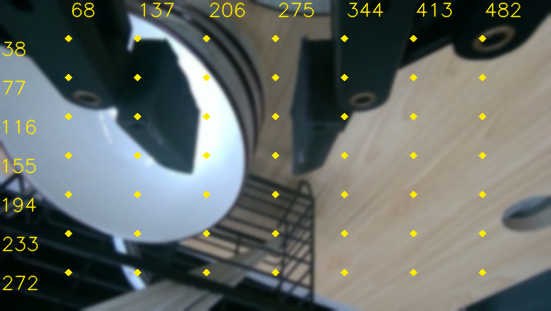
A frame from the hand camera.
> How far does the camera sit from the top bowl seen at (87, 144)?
about 6.6 inches
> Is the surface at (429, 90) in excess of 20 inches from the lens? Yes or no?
no
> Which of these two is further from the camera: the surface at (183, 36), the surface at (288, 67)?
the surface at (288, 67)
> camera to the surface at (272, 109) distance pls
about 9.6 inches
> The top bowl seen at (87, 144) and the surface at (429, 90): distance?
about 9.0 inches
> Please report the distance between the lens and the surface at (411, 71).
about 8.3 inches
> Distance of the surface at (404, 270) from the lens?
about 14.0 inches
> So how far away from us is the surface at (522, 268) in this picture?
about 13.0 inches
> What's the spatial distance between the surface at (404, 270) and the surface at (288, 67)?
about 11.1 inches
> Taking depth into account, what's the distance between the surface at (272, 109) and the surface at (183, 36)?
about 6.0 inches
